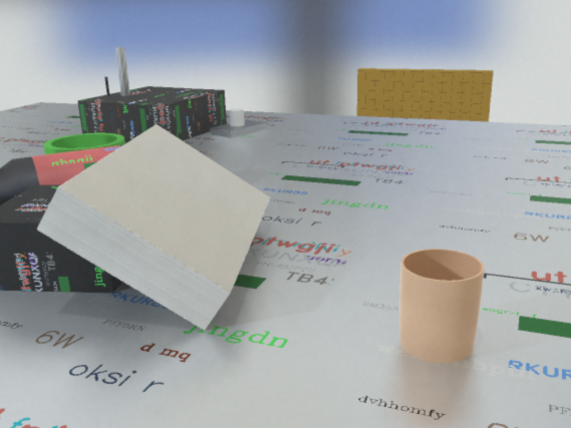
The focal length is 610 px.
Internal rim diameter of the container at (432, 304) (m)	0.04
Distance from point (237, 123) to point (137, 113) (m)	0.14
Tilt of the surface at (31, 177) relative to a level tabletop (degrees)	51
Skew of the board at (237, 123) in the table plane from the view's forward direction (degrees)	41
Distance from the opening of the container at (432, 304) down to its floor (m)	0.04
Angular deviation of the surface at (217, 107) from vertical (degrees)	0
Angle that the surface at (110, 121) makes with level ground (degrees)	90
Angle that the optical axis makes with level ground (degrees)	19
